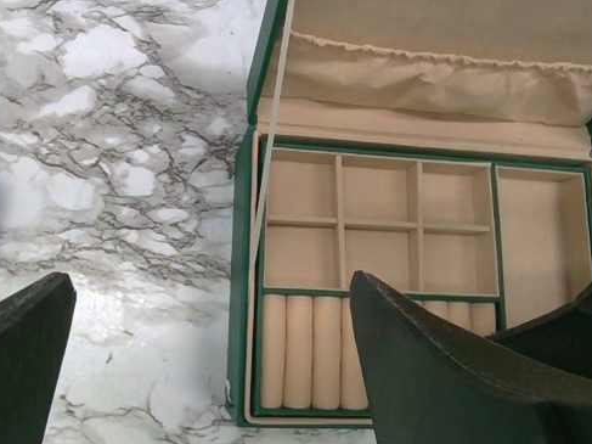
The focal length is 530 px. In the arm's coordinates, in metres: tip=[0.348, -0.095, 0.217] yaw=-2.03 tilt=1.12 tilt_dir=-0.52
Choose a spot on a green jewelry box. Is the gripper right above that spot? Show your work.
Green jewelry box: at (490, 40)
Spot straight below the gripper: (184, 321)
Offset right in the image ≈ 0.157 m
Offset up in the image ≈ 0.141 m
Image right, in the arm's axes = (cos(yaw), sin(yaw)) = (cos(-2.03), sin(-2.03)) = (-0.443, -0.896)
Image up, in the arm's axes = (-sin(yaw), cos(yaw)) = (0.896, -0.443)
Move = offset right · image right + offset up · image up = 0.157 · (-0.443, -0.896) + 0.141 · (0.896, -0.443) = (0.057, -0.203) m
New position = tip + move = (0.348, -0.095) + (0.057, -0.203) = (0.405, -0.298) m
Length of the move = √(0.057² + (-0.203)²) = 0.211 m
Lined up (within 0.02 m)? 0.211 ≥ 0.02, so no
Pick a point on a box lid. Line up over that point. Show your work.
Box lid: at (540, 22)
Spot straight below the gripper: (184, 321)
Offset right in the image ≈ 0.176 m
Offset up in the image ≈ 0.144 m
Image right, in the arm's axes = (cos(yaw), sin(yaw)) = (cos(-2.03), sin(-2.03)) = (-0.443, -0.896)
Image up, in the arm's axes = (-sin(yaw), cos(yaw)) = (0.896, -0.443)
Move = offset right · image right + offset up · image up = 0.176 · (-0.443, -0.896) + 0.144 · (0.896, -0.443) = (0.051, -0.221) m
New position = tip + move = (0.348, -0.095) + (0.051, -0.221) = (0.399, -0.316) m
Length of the move = √(0.051² + (-0.221)²) = 0.227 m
Lined up before the move (within 0.02 m)? 0.227 ≥ 0.02, so no
